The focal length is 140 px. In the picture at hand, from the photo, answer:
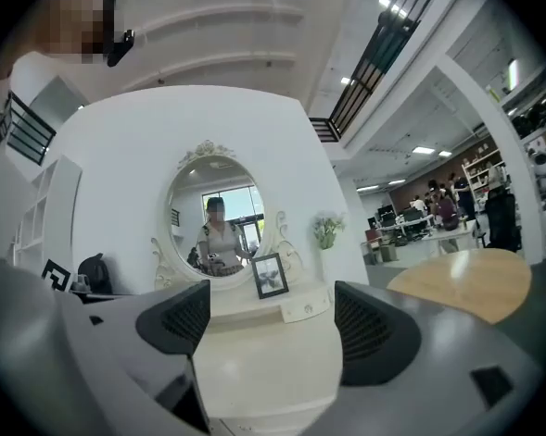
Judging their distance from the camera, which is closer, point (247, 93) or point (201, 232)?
point (201, 232)

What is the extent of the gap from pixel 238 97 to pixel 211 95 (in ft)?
0.700

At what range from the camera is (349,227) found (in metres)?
0.695

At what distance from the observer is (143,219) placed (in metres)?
0.532

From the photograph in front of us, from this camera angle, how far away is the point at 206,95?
792 mm

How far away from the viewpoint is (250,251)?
0.593m

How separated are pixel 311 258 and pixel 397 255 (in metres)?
4.669

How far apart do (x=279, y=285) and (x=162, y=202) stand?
65.1 cm

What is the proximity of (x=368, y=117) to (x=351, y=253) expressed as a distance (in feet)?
8.789

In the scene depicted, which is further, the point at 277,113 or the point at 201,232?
the point at 277,113

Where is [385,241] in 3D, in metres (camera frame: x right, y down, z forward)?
(3.728, 0.773, 3.921)

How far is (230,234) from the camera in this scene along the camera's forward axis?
2.026ft

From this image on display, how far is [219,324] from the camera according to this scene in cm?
47.0

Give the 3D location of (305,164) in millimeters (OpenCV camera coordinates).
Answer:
(181, -298, 738)

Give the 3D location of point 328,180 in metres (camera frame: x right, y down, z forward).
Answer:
(0.312, -0.207, 0.741)

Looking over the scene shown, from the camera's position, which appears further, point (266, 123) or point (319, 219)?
point (266, 123)

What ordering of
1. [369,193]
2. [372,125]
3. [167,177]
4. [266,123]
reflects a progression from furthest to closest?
[369,193] → [372,125] → [266,123] → [167,177]

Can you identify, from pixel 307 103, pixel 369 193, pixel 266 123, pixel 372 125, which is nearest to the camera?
pixel 266 123

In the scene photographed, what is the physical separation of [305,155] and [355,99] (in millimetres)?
3006

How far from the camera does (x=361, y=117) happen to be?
2.002 m

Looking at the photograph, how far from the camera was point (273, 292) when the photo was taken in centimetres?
48.9

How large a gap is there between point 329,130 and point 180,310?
13.373 feet

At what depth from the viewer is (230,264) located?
1.884 feet
